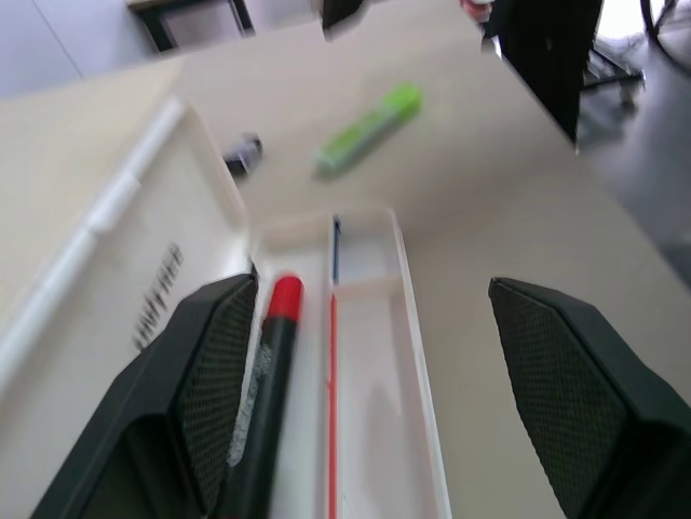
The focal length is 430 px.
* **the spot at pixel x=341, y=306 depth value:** 21.0 centimeters
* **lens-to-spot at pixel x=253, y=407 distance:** 17.0 centimeters
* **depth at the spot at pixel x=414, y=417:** 16.0 centimeters
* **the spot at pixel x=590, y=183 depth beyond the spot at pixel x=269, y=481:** 9.1 centimeters
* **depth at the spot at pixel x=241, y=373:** 8.8 centimeters
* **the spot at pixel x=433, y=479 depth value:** 14.1 centimeters
